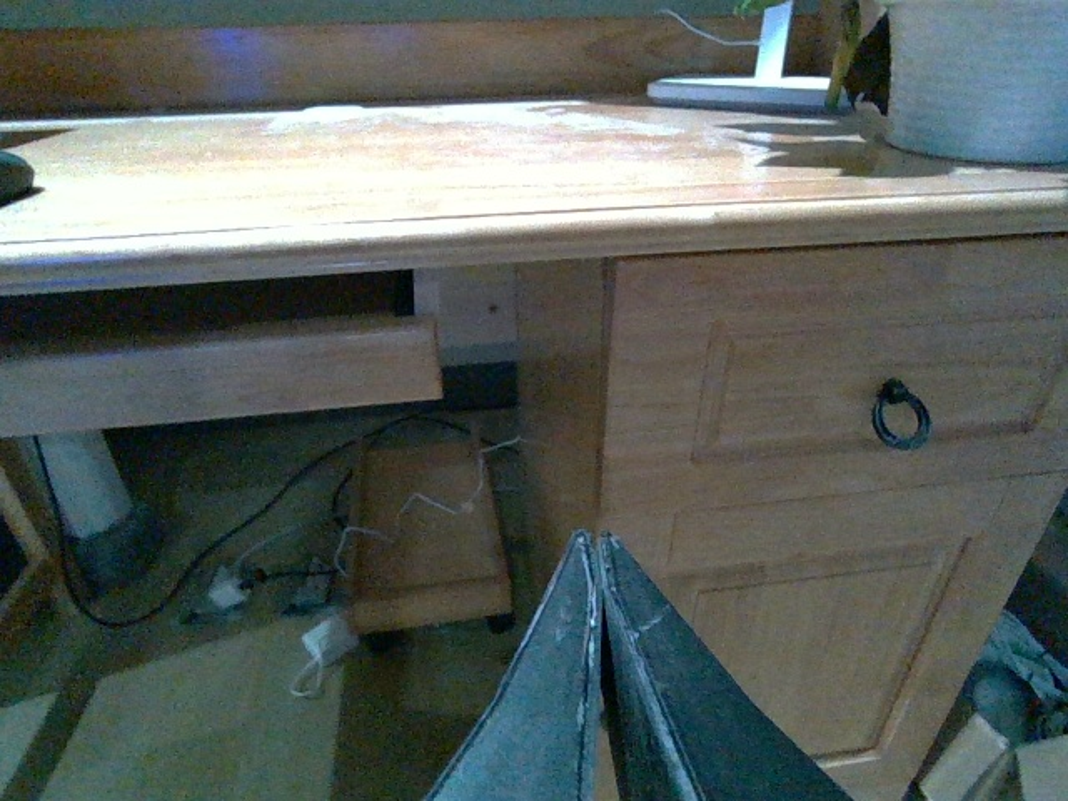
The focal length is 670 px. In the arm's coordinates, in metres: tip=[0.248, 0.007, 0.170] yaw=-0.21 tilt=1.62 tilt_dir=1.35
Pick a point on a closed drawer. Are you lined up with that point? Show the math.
Closed drawer: at (818, 392)
Going straight down, the gripper lands at: (586, 666)
Offset right in the picture: about 0.173 m
Offset up in the picture: about 0.309 m
Picture right, in the arm's axes = (cos(yaw), sin(yaw)) = (cos(-0.21), sin(-0.21)) = (0.978, -0.208)
Picture up, in the arm's axes = (-sin(yaw), cos(yaw)) = (0.208, 0.978)
Move = offset right * picture right + offset up * picture up = 0.173 * (0.978, -0.208) + 0.309 * (0.208, 0.978) = (0.233, 0.266) m
New position = tip + move = (0.248, 0.007) + (0.233, 0.266) = (0.481, 0.273) m
Distance to move = sqrt(0.233^2 + 0.266^2) = 0.354 m
Lined up (within 0.02 m)? 0.354 >= 0.02, so no
